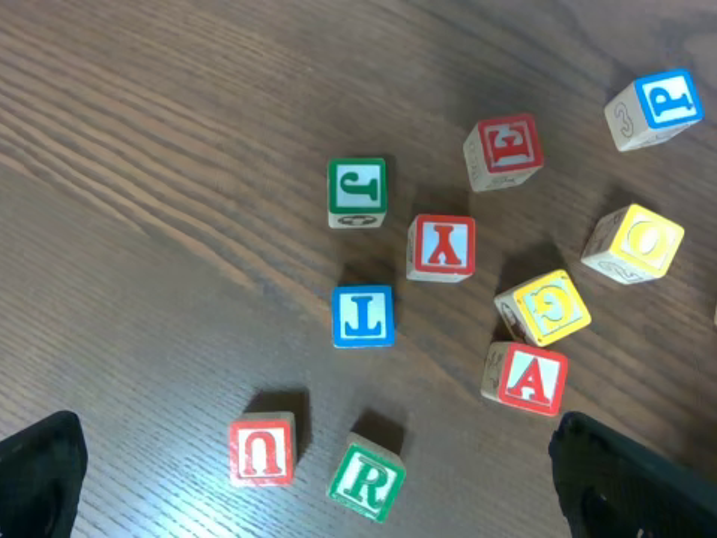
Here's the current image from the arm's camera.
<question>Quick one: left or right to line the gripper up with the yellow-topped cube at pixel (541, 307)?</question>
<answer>Right</answer>
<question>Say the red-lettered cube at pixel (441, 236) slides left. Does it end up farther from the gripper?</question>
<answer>No</answer>
